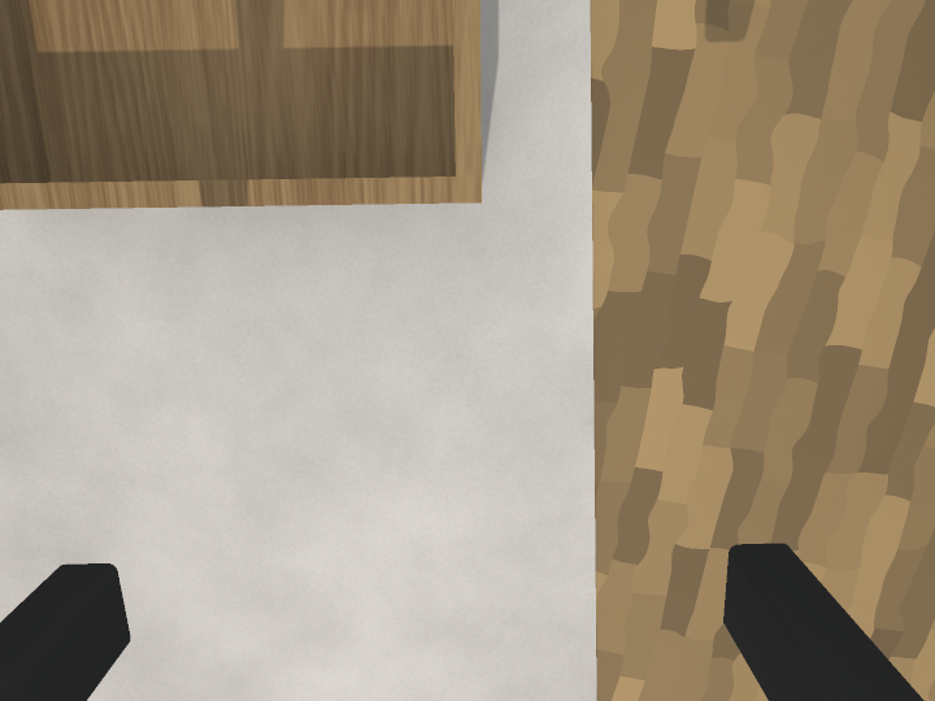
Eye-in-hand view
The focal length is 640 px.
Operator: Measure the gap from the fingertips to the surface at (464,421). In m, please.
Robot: Distance from the fingertips to the surface at (464,421): 0.089m.
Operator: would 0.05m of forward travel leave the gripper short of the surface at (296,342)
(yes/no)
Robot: Yes
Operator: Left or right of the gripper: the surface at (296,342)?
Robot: With respect to the fingers, the surface at (296,342) is located on the left.
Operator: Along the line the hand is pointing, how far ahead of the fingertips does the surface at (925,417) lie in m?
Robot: In the gripper's forward direction, the gap from the tips to the surface at (925,417) measures 0.090m.
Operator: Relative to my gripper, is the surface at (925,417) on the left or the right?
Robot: To line up with the surface at (925,417), the gripper must shift right.
